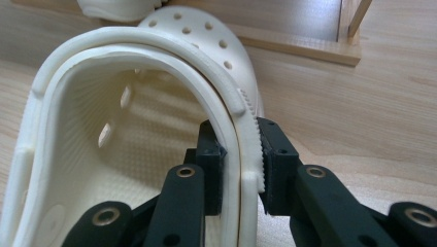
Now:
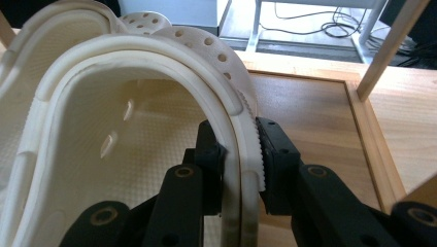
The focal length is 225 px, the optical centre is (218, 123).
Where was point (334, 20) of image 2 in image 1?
out of view
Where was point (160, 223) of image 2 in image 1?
on the gripper
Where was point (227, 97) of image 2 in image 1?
moved
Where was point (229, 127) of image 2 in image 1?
moved
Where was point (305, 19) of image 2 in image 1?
out of view
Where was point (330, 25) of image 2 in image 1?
out of view
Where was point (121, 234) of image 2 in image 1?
on the gripper
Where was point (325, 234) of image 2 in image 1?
on the gripper
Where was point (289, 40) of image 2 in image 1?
out of view
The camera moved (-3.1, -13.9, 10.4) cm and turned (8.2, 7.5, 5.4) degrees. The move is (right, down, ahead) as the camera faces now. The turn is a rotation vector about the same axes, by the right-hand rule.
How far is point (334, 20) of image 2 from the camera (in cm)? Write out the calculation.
Match in image 1: out of view, so can't triangulate
Depth by eye ≈ 177.5 cm
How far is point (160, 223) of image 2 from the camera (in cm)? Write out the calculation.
Match in image 1: it moves with the camera, so can't triangulate
Depth by eye ≈ 5.0 cm
